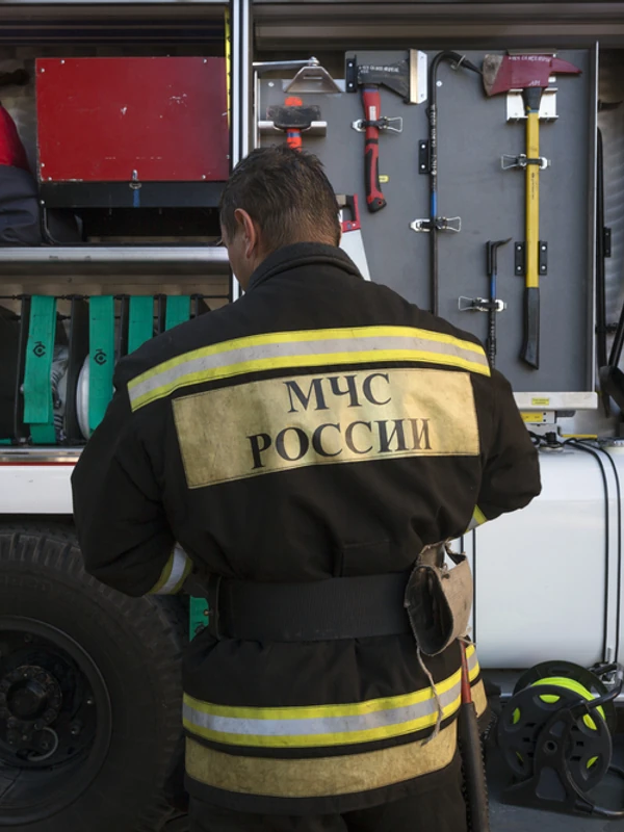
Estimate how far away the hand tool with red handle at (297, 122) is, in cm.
294.9
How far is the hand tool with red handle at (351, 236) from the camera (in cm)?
300.8
